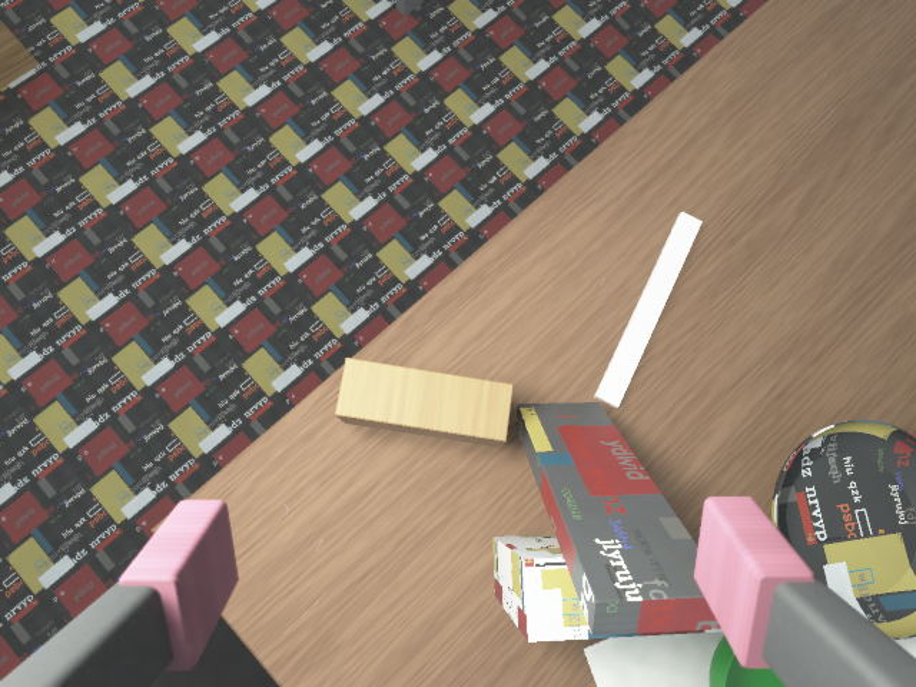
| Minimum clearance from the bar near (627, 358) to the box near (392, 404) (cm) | 6.8 |
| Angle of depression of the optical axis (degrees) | 77 |
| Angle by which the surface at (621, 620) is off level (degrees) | 33 |
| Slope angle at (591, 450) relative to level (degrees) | 57 |
